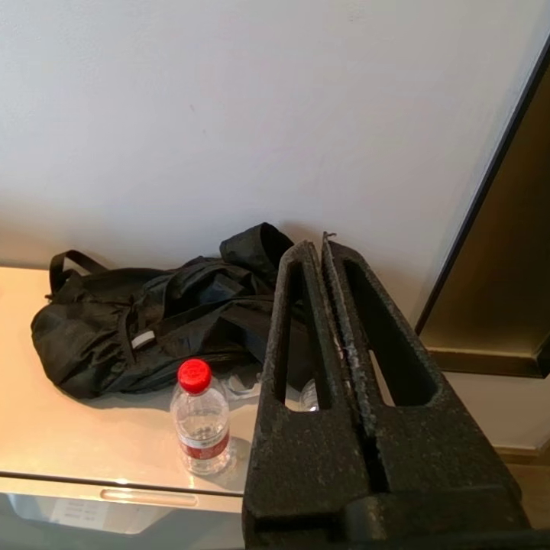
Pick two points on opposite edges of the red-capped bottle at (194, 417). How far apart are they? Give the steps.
Real size ≈ 6.0 cm
Edge pixels: (175, 422), (228, 410)
Size in pixels = √((228 − 175)² + (422 − 410)²) = 54 px
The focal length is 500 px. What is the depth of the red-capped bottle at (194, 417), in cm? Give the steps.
Depth = focal length × real size ÷ size in pixels = 500 × 6.0 ÷ 54 = 55.6 cm
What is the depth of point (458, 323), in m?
0.94
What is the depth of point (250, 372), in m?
0.67
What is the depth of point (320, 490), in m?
0.07
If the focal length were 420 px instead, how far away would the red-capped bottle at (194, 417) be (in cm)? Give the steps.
Depth = focal length × real size ÷ size in pixels = 420 × 6.0 ÷ 54 = 46.7 cm
